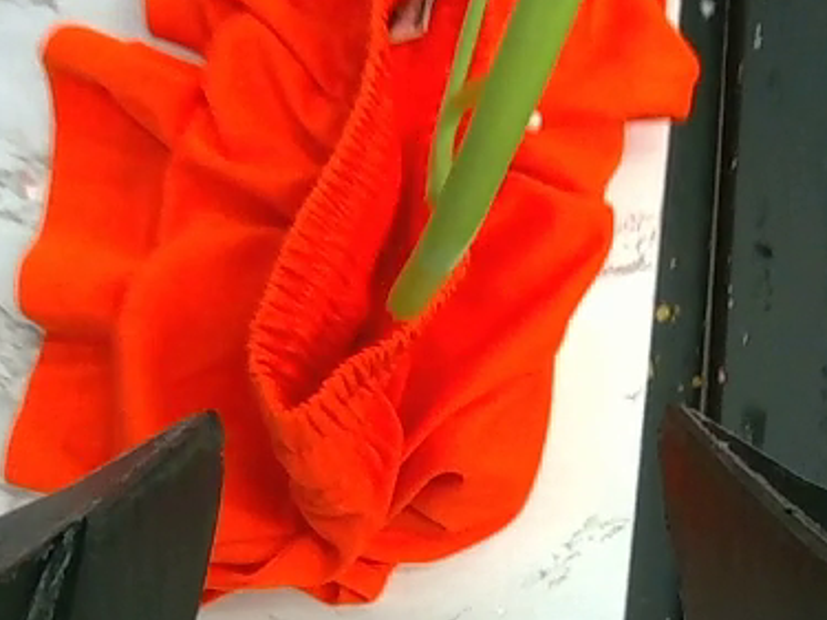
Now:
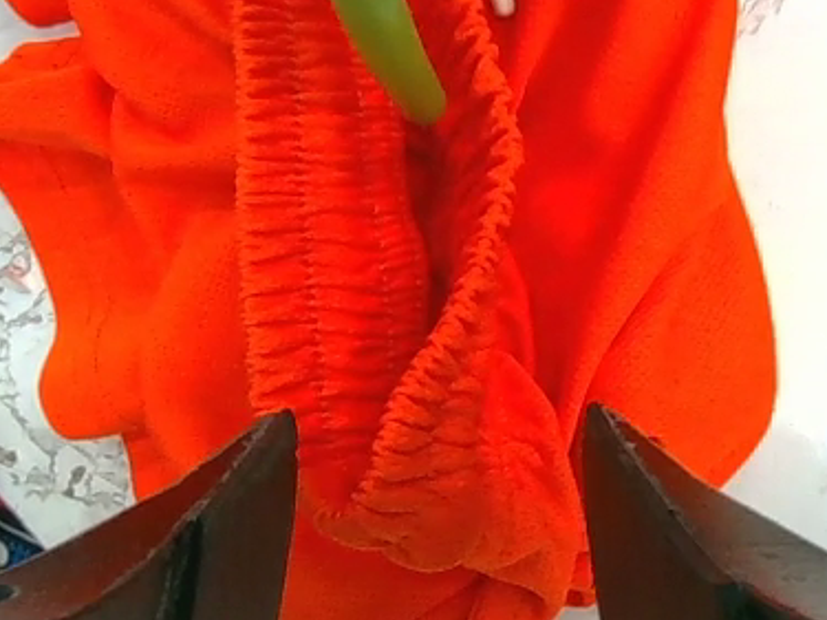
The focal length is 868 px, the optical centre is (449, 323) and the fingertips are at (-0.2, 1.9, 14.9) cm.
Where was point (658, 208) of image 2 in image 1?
[509, 353]
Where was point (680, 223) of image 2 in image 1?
[517, 368]
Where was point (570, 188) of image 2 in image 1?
[468, 315]
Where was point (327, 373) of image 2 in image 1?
[294, 337]
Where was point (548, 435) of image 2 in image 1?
[395, 451]
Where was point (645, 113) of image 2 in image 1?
[530, 294]
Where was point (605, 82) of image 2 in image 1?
[516, 265]
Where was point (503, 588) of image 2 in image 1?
[313, 540]
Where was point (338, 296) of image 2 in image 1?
[320, 299]
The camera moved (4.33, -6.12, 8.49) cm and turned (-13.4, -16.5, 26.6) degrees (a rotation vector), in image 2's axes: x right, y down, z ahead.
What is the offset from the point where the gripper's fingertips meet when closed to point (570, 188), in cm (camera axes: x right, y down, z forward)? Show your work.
Same point in image 1: (468, 315)
Lens distortion: small
Without the rotation = (468, 315) rotated by (13.4, 16.5, -26.6) degrees = (668, 39)
Parallax in y = 39 - 188 = -149 px
Pixels from centre = 39 - 323 = -284 px
Depth = (focal length × move down - pixels from centre × move ahead) / parallax = (868 × (-6.12) - (-284) × 8.49) / (-149) = (-5312.16 - (-2411.16)) / (-149) = -2901 / (-149) = 19.5 cm
Right of the camera = (x - centre x) × depth / focal length = (570 - 449) × 19.5 / 868 = 2.7 cm
Down from the camera = (y - centre y) × depth / focal length = (188 - 323) × 19.5 / 868 = -3.0 cm
Offset = (right, down, depth) - fingertips = (2.7, -3.0, 19.5) - (-0.2, 1.9, 14.9) = (2.9, -4.9, 4.6) cm
If I closed now, would that point be between the fingertips? no
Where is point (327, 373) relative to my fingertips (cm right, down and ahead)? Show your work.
Same point in image 1: (294, 337)
Lens distortion: small
Without the rotation = (294, 337) rotated by (13.4, 16.5, -26.6) degrees = (513, 149)
Parallax in y = 149 - 373 = -224 px
Pixels from centre = 149 - 323 = -174 px
Depth = (focal length × move down - pixels from centre × move ahead) / parallax = (868 × (-6.12) - (-174) × 8.49) / (-224) = (-5312.16 - (-1477.26)) / (-224) = -3834.9 / (-224) = 17.1 cm
Right of the camera = (x - centre x) × depth / focal length = (327 - 449) × 17.1 / 868 = -2.4 cm
Down from the camera = (y - centre y) × depth / focal length = (373 - 323) × 17.1 / 868 = 1.0 cm
Offset = (right, down, depth) - fingertips = (-2.4, 1.0, 17.1) - (-0.2, 1.9, 14.9) = (-2.2, -0.9, 2.2) cm
If I closed now, would that point be between the fingertips? no
